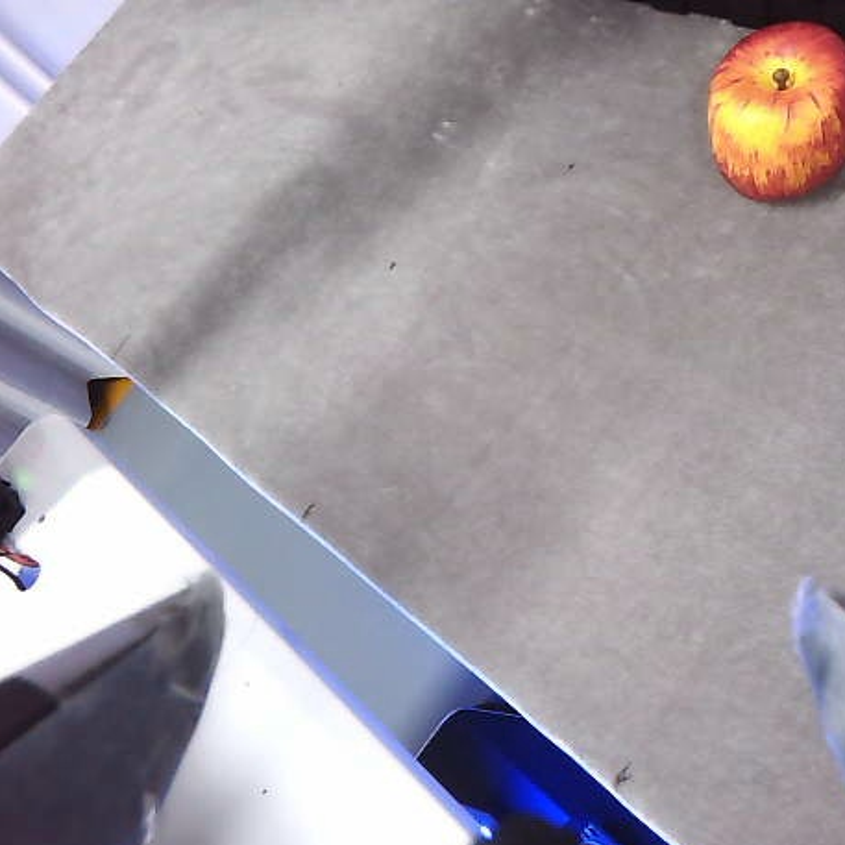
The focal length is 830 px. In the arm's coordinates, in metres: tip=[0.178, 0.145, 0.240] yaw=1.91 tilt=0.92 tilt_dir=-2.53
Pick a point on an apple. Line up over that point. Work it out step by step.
Apple: pixel (783, 110)
Spot straight below the gripper: (710, 781)
Error right in the picture ≈ 0.070 m
Error up in the picture ≈ 0.262 m
Picture right, in the arm's axes = (cos(yaw), sin(yaw)) = (cos(1.91), sin(1.91)) = (-0.333, 0.943)
Picture up, in the arm's axes = (-sin(yaw), cos(yaw)) = (-0.943, -0.333)
Move = error right × picture right + error up × picture up = 0.070 × (-0.333, 0.943) + 0.262 × (-0.943, -0.333) = (-0.270, -0.021) m
Target = tip + move = (0.178, 0.145) + (-0.270, -0.021) = (-0.092, 0.124) m
Distance to move = √((-0.270)² + (-0.021)²) = 0.271 m
Lined up already (within 0.02 m)? 0.271 ≥ 0.02, so no
